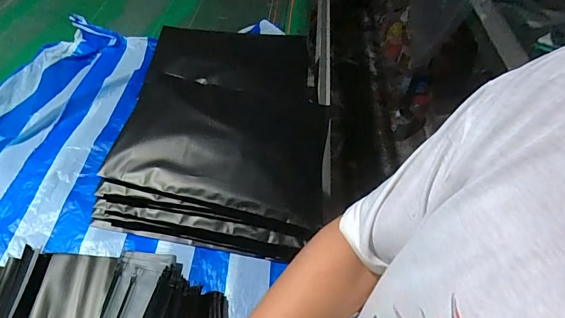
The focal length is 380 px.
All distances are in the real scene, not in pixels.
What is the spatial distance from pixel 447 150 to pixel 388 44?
2.466m

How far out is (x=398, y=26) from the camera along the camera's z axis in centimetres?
263.5

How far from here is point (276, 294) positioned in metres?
0.428

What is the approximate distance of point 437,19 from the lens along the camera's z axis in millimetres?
1404

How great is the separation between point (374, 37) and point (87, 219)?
2.431 m

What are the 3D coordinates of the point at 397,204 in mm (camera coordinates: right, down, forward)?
(104, 41, 379)

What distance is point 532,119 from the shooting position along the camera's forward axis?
0.265 metres

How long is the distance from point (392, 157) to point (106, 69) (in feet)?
5.140

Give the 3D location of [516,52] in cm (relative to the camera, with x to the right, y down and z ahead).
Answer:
(67.7, -31.8, 120.7)

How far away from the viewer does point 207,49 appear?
814 millimetres

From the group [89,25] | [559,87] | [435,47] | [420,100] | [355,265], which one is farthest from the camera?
[420,100]

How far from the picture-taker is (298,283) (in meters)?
0.419

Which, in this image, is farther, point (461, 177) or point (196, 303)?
point (196, 303)

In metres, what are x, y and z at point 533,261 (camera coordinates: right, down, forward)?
(0.133, 0.054, 0.234)

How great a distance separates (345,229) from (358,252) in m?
0.025

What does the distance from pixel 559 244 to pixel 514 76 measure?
5.12 inches

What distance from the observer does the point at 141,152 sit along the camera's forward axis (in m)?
0.574

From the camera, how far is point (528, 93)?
27.3 centimetres

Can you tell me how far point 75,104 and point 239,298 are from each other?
20.07 inches

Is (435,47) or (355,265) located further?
(435,47)

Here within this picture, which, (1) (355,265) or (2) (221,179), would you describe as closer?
(1) (355,265)

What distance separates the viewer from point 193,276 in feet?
1.917

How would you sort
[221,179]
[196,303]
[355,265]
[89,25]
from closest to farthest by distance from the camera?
[355,265], [196,303], [221,179], [89,25]
